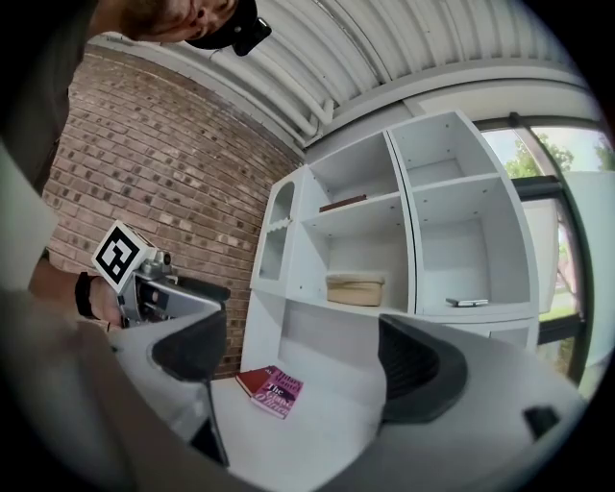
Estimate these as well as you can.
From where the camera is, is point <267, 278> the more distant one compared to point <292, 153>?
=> no
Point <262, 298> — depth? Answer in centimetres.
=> 75.2 cm
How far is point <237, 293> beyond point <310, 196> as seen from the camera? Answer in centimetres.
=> 10.3 cm
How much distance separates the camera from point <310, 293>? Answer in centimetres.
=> 61.4 cm
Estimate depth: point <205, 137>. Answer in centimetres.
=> 66.6 cm
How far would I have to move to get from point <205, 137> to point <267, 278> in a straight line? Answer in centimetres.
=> 91.8 cm
